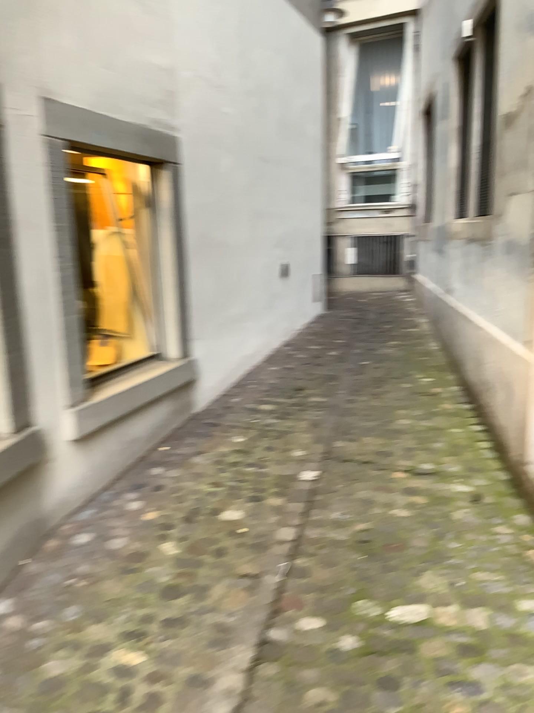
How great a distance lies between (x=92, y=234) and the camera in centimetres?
362

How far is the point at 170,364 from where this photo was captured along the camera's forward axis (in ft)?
12.0

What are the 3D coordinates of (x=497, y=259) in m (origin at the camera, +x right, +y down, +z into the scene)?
(1.20, -0.46, 3.08)

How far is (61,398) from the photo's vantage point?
8.69 feet

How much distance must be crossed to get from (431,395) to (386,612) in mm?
2229

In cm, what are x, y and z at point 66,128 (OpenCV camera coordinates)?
(-88, -97, 261)

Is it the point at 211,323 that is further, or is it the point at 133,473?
the point at 211,323

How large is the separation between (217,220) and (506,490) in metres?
2.63

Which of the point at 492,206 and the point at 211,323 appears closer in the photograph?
the point at 492,206

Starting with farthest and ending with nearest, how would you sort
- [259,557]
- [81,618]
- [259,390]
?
[259,390] → [259,557] → [81,618]

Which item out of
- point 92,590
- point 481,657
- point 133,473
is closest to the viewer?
point 481,657

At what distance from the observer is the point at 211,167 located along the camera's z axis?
163 inches

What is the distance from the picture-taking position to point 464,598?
209 cm

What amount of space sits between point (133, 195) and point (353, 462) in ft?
6.43

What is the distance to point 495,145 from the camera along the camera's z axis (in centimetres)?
301

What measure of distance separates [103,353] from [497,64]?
2645mm

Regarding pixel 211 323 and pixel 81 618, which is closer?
pixel 81 618

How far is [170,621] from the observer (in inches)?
79.9

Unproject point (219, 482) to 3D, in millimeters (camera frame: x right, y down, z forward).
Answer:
(-229, 662, 2955)

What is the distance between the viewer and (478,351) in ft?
10.6

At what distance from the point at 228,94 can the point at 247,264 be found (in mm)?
1277

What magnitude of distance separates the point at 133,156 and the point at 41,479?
5.75 ft

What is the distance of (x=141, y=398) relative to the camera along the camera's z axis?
3.32 meters
